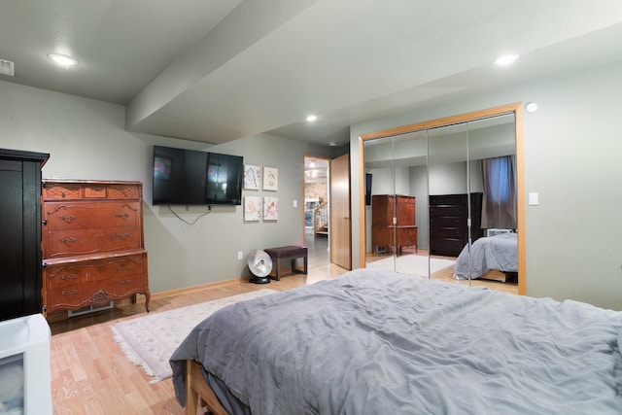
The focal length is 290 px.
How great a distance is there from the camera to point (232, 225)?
4656 millimetres

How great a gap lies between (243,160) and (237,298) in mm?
2174

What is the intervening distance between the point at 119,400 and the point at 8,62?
2.92 metres

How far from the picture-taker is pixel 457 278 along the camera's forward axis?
3762 millimetres

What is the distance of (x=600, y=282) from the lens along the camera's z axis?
2707mm

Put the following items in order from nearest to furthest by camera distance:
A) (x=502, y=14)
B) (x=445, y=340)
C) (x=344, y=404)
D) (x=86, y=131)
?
(x=344, y=404) < (x=445, y=340) < (x=502, y=14) < (x=86, y=131)

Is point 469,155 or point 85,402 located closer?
point 85,402

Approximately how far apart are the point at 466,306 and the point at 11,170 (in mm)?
2158

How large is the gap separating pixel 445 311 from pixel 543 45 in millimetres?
1694

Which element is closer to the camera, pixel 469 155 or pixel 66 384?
pixel 66 384

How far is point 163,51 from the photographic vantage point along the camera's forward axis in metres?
2.39

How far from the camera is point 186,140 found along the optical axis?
4117mm

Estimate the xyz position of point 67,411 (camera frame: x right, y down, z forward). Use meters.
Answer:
(-1.47, 1.23, 1.75)

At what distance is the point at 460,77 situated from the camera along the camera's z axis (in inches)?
115

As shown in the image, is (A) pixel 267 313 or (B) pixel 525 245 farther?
(B) pixel 525 245

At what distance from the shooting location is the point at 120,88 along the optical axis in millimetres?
3129

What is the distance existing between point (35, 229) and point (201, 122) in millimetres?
2423

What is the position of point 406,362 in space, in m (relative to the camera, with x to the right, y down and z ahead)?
(0.35, 0.56, 1.06)

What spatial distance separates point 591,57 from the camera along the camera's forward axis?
2.57 m

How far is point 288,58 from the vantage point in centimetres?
187

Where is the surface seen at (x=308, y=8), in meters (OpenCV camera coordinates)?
(-0.01, -0.96, 1.40)

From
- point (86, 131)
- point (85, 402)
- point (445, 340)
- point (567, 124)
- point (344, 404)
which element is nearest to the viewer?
point (344, 404)

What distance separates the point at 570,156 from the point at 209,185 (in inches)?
167
